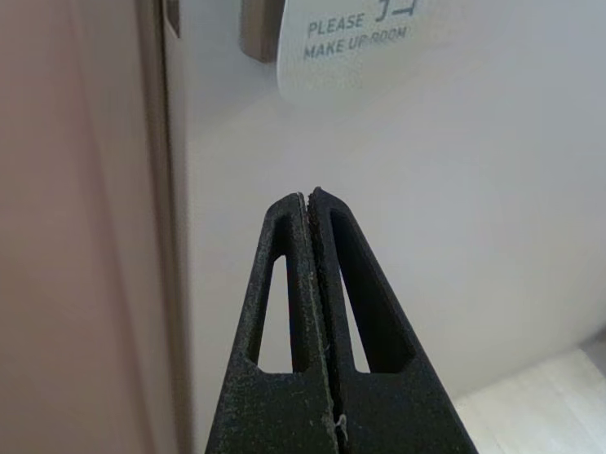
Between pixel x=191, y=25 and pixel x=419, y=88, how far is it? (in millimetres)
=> I'd say 184 mm.
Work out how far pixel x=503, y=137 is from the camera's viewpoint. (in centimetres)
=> Maybe 49.4 cm.
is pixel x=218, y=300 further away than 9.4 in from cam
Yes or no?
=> Yes.
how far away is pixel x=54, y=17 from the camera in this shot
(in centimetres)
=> I'd estimate 29.7 cm.
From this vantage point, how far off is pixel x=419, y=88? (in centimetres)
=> It's roughly 40.4 cm from the lens.
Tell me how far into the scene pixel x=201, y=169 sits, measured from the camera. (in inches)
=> It's 14.5 in away.
